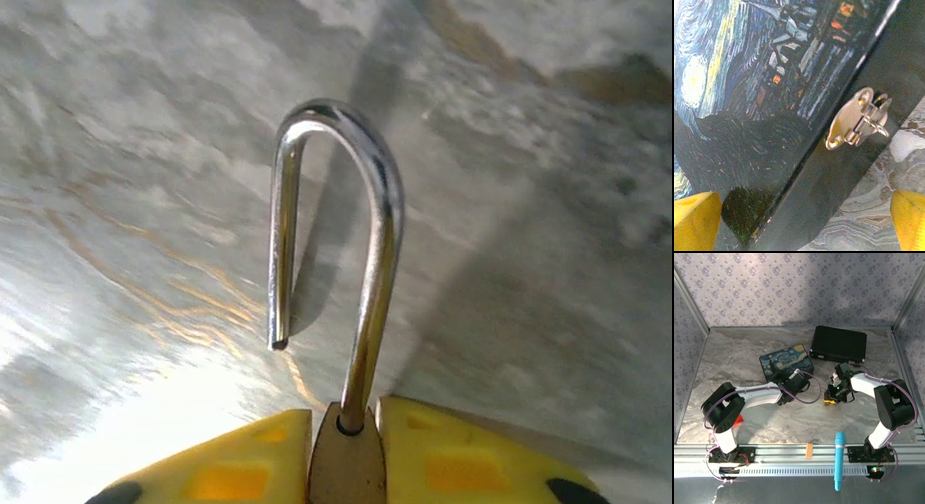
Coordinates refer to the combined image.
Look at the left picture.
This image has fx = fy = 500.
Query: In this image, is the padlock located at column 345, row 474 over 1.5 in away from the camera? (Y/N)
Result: Y
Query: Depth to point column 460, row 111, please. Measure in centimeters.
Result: 6.3 cm
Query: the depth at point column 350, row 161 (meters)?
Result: 0.074 m
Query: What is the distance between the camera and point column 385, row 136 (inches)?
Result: 2.7 in
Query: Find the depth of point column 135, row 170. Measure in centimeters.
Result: 9.9 cm
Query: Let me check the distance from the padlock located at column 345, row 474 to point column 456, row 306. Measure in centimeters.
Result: 3.2 cm
